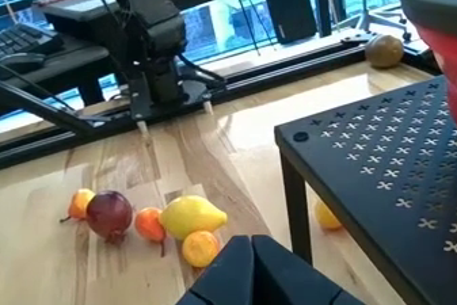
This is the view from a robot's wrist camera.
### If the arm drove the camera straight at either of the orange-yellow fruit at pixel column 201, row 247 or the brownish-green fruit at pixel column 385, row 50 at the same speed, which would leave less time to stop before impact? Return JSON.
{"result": "the orange-yellow fruit"}

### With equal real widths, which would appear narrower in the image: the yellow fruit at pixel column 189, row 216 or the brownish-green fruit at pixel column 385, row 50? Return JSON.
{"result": "the brownish-green fruit"}

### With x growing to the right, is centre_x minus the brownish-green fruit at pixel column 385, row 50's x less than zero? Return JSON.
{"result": "yes"}

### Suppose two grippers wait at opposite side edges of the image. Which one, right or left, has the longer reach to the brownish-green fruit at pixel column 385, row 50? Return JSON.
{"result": "left"}

